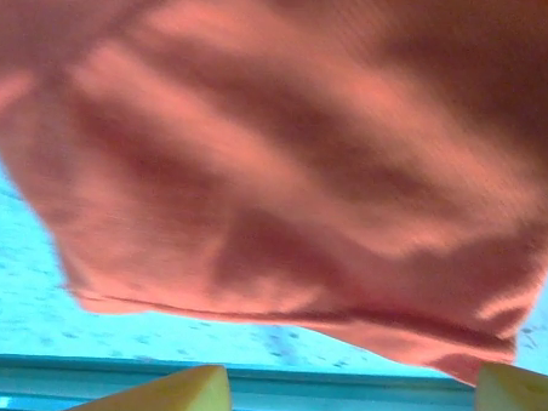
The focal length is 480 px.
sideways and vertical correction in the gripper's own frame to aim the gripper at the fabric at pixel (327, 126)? left 0.006 meters and up 0.041 meters
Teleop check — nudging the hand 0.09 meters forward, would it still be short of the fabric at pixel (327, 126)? no
